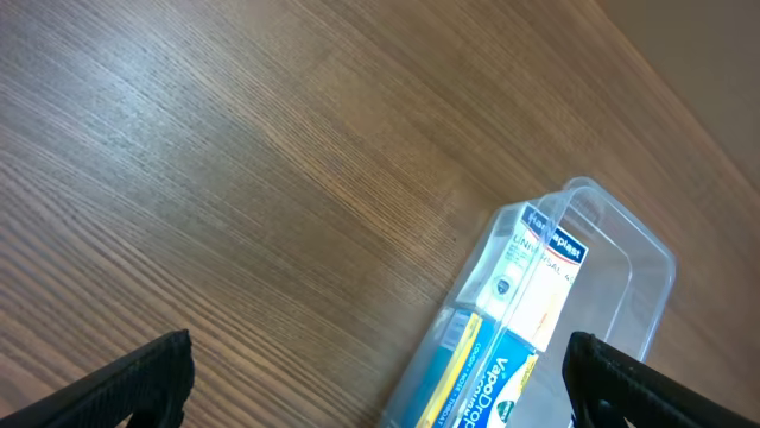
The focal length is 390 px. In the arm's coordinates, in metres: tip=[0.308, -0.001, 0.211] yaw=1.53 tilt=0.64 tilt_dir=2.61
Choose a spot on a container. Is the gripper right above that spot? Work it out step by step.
Container: pixel (621, 287)
Going straight down, the gripper lands at: (284, 283)
Offset right in the picture ≈ 0.292 m
Offset up in the picture ≈ -0.003 m
Picture right, in the arm's axes = (cos(yaw), sin(yaw)) = (cos(1.53), sin(1.53)) = (0.041, 0.999)
Picture up, in the arm's axes = (-sin(yaw), cos(yaw)) = (-0.999, 0.041)
Move = offset right × picture right + offset up × picture up = 0.292 × (0.041, 0.999) + (-0.003) × (-0.999, 0.041) = (0.015, 0.292) m
Target = tip + move = (0.308, -0.001) + (0.015, 0.292) = (0.323, 0.291) m
Distance to move = √(0.015² + 0.292²) = 0.292 m
Lined up (within 0.02 m)? 0.292 ≥ 0.02, so no
